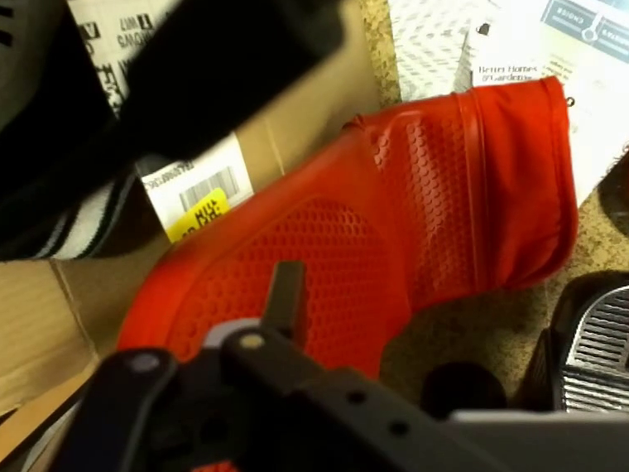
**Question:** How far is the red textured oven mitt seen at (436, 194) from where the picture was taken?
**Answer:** 0.369 meters.

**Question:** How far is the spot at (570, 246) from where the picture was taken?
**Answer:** 0.366 meters.

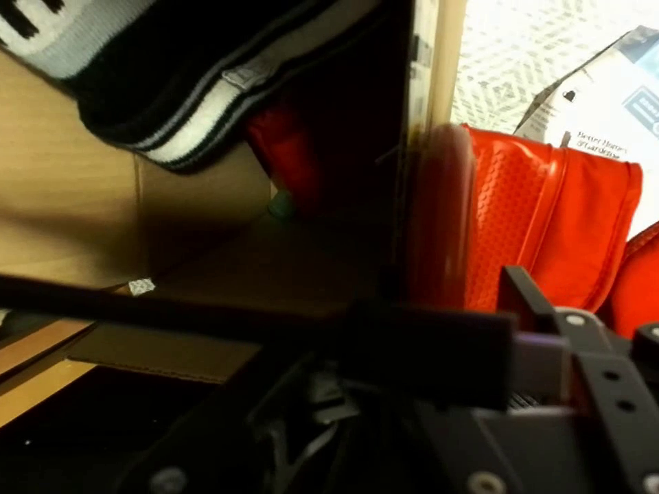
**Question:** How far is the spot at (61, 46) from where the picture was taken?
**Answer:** 0.202 meters.

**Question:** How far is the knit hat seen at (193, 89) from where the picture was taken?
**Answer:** 0.246 meters.

